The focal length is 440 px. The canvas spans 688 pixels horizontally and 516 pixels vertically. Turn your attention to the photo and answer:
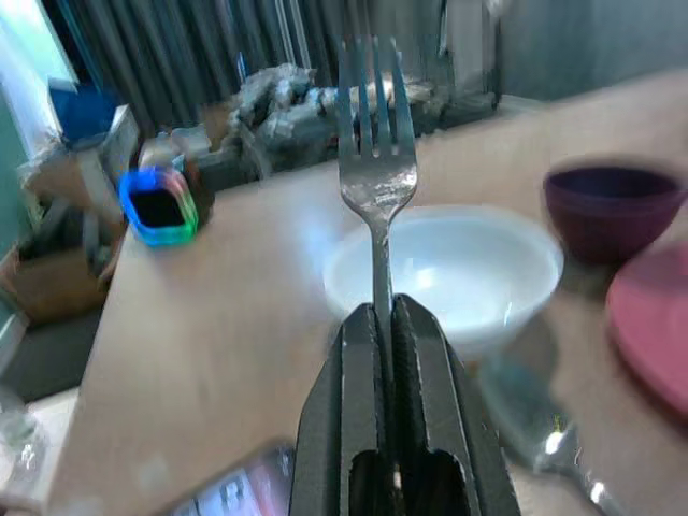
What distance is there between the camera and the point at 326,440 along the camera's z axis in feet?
0.218

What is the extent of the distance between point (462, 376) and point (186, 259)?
1.443 ft

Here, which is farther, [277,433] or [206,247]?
[206,247]

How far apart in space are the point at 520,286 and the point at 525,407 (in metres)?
0.090

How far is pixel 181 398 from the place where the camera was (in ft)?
0.950

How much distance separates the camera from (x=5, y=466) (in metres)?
1.055

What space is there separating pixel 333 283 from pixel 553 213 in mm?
175

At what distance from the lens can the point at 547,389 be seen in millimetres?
232

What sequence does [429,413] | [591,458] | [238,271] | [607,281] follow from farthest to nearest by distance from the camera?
1. [238,271]
2. [607,281]
3. [591,458]
4. [429,413]

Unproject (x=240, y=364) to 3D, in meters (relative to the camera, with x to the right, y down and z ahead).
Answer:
(-0.077, 0.076, 0.307)

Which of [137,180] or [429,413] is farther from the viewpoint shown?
[137,180]

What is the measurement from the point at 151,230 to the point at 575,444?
1.486ft

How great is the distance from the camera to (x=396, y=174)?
0.435 ft

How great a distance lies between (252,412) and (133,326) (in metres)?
0.171

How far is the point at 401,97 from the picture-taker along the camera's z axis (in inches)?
5.39

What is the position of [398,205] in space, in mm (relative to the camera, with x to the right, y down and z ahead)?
(14, -15, 127)

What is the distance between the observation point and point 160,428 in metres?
0.269

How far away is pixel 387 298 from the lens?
10.3 cm

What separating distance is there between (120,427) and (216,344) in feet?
0.270

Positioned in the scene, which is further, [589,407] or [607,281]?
[607,281]

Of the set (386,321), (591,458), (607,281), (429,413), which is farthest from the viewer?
(607,281)

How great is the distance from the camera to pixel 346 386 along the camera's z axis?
0.073 metres

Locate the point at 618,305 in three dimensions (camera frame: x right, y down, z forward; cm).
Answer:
(16.5, 3.0, 26.9)
